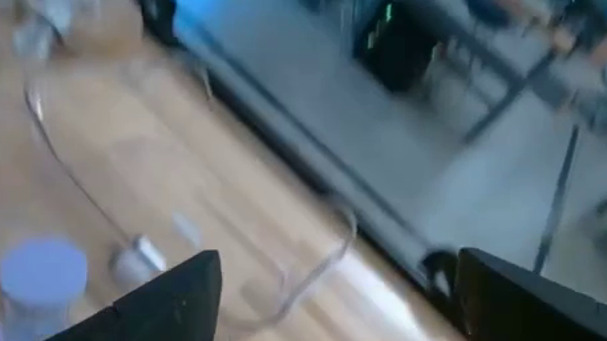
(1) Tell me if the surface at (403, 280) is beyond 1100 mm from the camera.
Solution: Nope.
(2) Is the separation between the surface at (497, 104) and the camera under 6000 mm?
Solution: Yep.
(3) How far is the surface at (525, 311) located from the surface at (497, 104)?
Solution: 3546 mm.
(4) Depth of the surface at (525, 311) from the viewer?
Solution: 77 mm.
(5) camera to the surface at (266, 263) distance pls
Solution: 447 mm.
